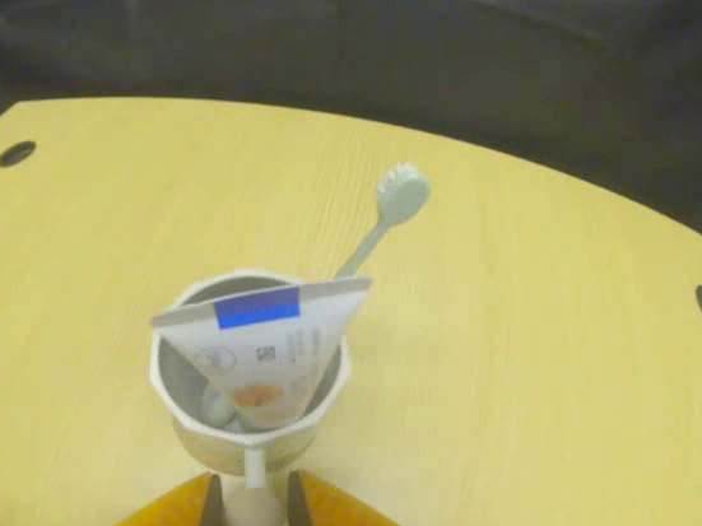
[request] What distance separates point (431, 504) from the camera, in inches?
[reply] 8.3 in, roughly.
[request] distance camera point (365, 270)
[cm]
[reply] Depth: 31.7 cm.
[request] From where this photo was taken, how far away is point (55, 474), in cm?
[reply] About 17.3 cm.
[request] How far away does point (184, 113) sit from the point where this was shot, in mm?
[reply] Depth: 436 mm.
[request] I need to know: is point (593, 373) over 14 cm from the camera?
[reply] Yes
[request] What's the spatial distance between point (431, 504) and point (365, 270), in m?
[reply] 0.197 m
